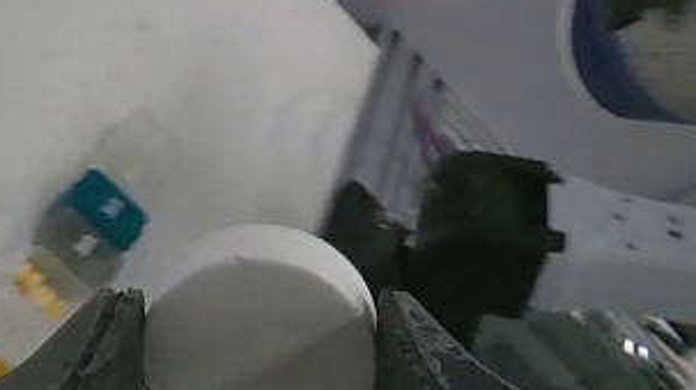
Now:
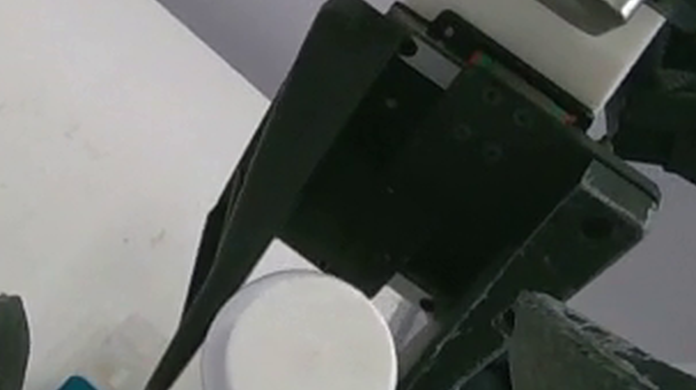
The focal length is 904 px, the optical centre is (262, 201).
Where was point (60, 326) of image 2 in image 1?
[61, 116]
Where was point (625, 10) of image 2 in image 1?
moved
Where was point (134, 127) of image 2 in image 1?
out of view
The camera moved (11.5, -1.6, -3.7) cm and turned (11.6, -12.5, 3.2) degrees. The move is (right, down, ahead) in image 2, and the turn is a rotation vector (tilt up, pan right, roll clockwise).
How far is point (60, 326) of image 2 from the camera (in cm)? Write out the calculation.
Same point in image 1: (61, 116)
Lens distortion: small
Corrected for the turn = (61, 116) rotated by (-11.6, 12.5, -3.2) degrees = (263, 306)
Parallax in x = 263 - 60 = 203 px
Pixels from centre = 263 - 262 = 1 px
Depth = (focal length * move right - pixels from centre * move ahead) / parallax = (904 * 11.5 - 1 * (-3.7)) / 203 = (10396 - (-3.7)) / 203 = 10399.7 / 203 = 51.2 cm
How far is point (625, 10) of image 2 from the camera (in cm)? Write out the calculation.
Same point in image 1: it moved, so can't triangulate
Estimated depth ≈ 18.8 cm
